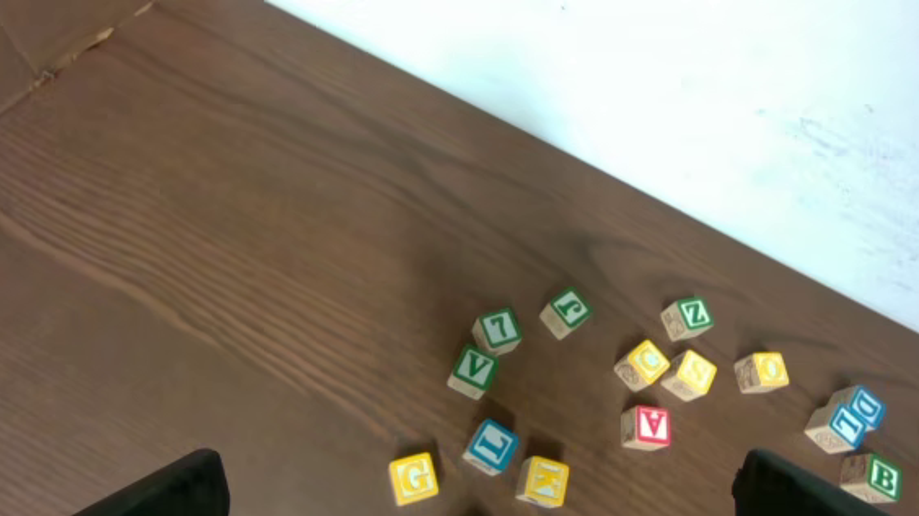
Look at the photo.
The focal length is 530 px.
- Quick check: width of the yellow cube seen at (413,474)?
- 1.2 inches
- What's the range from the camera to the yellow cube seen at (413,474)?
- 15.0 inches
